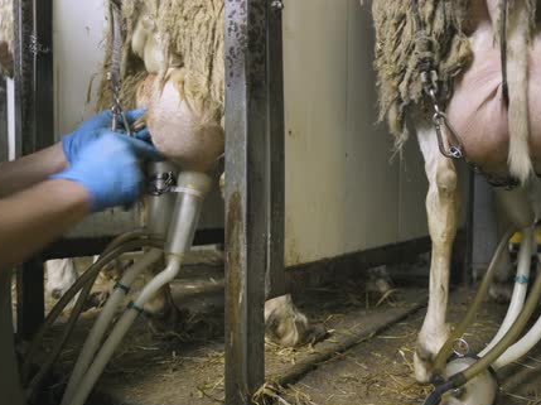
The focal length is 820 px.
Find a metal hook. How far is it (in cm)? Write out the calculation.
Location: (439, 130)
Endpoints: (435, 111), (457, 159)
Apparent size = sqrt((457 - 435)^2 + (159 - 111)^2) = 53 px
Actual size ≈ 7.8 cm
Depth = focal length * actual size / apparent size = 820 * 7.8 / 53 = 120.7 cm
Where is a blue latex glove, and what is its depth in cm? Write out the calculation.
Location: (110, 168)
Endpoints: (52, 178), (153, 146)
Apparent size = sqrt((153 - 52)^2 + (178 - 146)^2) = 106 px
Actual size ≈ 14.4 cm
Depth = focal length * actual size / apparent size = 820 * 14.4 / 106 = 111.4 cm
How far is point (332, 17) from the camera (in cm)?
145.6
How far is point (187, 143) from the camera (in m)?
1.314
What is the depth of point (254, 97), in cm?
113.3
